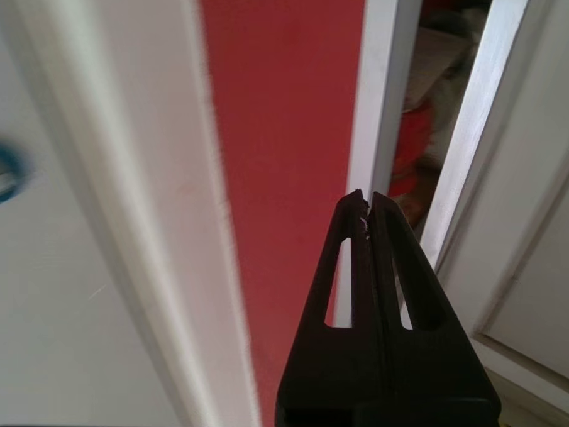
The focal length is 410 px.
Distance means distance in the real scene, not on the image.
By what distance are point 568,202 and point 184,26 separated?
3.060 ft

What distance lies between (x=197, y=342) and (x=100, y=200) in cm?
24.9

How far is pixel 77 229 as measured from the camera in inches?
16.26

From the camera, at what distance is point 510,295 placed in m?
1.135

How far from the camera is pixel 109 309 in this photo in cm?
47.6

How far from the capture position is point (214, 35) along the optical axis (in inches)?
14.47

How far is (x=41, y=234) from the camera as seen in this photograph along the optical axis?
0.387m

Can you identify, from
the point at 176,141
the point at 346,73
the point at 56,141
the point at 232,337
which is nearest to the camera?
the point at 346,73

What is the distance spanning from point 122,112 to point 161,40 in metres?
0.072

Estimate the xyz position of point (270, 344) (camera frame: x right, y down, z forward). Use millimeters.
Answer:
(-21, 200, 625)

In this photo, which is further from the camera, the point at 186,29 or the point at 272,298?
the point at 272,298

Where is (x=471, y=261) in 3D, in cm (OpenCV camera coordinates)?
(55.3, 14.2, 115.0)

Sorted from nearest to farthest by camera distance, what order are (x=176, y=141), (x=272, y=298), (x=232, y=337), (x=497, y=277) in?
(x=176, y=141) → (x=272, y=298) → (x=232, y=337) → (x=497, y=277)

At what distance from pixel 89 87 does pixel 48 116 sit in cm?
4.1

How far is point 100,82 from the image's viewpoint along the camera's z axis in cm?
35.6

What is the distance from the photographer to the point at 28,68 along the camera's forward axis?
1.105ft

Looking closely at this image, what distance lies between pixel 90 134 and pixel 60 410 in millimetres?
311

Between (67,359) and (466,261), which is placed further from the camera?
(466,261)

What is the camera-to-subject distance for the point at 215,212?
509 millimetres

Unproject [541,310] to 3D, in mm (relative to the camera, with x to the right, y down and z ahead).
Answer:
(748, 283, 1109)

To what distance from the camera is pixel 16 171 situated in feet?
1.164

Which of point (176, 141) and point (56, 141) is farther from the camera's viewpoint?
point (176, 141)
